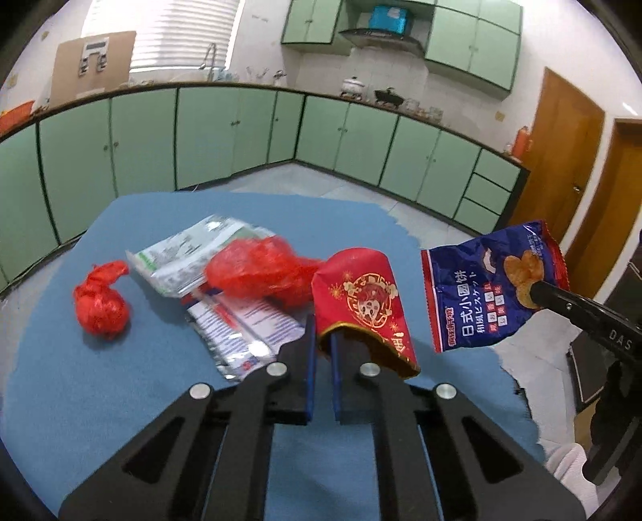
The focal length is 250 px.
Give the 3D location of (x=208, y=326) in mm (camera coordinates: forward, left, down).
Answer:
(191, 99, 54)

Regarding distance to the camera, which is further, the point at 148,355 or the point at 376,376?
the point at 148,355

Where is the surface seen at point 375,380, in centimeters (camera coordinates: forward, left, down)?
(7.3, -1.7, 3.8)

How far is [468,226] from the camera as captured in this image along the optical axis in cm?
188.9

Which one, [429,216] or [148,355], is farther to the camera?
[429,216]

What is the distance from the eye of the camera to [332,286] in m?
0.132

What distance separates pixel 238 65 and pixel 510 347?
9.824ft

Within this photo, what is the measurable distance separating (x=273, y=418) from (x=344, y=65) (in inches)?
122.42

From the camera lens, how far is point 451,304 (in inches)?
6.70

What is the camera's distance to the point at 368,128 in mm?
1933

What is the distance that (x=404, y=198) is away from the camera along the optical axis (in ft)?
6.837

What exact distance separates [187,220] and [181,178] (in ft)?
4.545

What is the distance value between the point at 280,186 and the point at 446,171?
1378 mm

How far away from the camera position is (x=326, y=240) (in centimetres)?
34.3

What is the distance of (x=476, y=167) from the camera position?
1624mm

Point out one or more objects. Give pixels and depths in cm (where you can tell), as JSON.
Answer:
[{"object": "red packet", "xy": [360, 303], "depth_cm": 13.4}, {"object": "knotted red bag", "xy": [99, 303]}, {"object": "range hood", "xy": [381, 35]}, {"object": "loose red plastic bag", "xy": [256, 273], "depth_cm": 19.2}, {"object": "blue table", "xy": [120, 400]}]

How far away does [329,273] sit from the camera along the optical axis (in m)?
0.138

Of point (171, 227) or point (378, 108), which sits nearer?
point (171, 227)
